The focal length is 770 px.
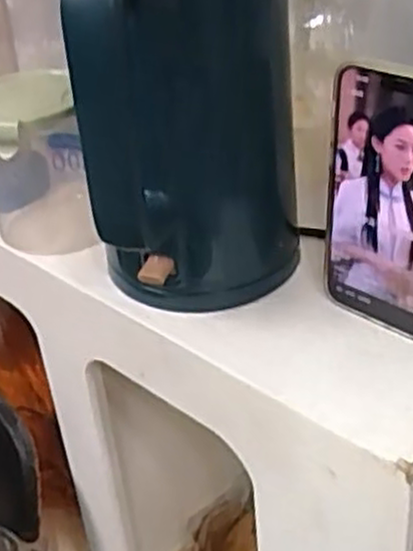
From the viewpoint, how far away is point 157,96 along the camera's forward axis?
0.431 m

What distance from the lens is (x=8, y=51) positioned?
27.63 inches

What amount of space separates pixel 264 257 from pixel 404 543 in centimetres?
19.7

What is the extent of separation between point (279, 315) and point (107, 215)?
0.146 metres

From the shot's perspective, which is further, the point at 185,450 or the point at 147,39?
the point at 185,450

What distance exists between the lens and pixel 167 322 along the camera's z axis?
0.514 meters

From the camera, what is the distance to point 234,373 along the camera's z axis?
0.467 meters

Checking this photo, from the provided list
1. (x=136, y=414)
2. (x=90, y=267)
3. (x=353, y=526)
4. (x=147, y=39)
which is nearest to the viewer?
(x=147, y=39)

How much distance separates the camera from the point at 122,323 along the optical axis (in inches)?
20.84

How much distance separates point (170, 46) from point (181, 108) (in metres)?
0.040

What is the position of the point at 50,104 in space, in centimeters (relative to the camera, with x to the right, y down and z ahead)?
(-11.0, -12.0, 53.2)

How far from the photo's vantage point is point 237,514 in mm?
912

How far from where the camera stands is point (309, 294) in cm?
52.8

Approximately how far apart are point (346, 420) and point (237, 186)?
166 mm

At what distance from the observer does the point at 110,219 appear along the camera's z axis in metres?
0.428

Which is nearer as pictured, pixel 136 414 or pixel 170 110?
pixel 170 110

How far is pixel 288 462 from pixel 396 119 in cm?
20.7

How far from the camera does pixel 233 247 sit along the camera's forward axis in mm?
511

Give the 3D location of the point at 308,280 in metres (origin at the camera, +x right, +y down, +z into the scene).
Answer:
(0.070, 0.003, 0.542)

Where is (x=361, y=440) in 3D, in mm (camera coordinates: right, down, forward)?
(81, 86, 418)

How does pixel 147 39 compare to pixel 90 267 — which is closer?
pixel 147 39

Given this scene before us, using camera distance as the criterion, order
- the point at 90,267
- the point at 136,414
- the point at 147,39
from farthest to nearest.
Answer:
the point at 136,414 → the point at 90,267 → the point at 147,39

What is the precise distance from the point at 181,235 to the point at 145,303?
2.74 inches
